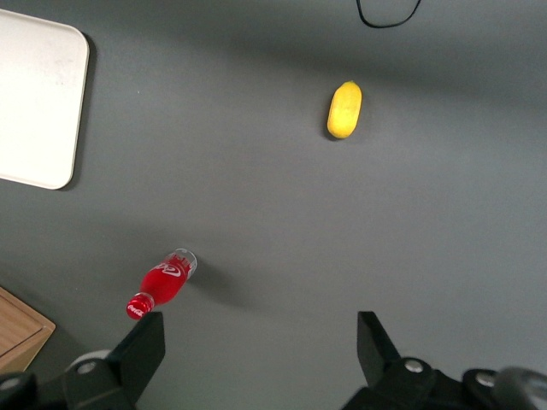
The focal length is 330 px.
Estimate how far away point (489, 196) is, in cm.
57.4
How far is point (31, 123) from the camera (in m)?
0.552
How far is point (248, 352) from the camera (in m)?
0.612
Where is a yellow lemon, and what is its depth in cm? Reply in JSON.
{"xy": [344, 109], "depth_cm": 51.0}
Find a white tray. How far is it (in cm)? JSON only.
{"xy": [38, 98], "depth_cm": 54.6}
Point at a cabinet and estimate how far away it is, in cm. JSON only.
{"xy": [21, 329], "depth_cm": 54.9}
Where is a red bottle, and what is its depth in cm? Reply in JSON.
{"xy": [162, 282], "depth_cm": 46.3}
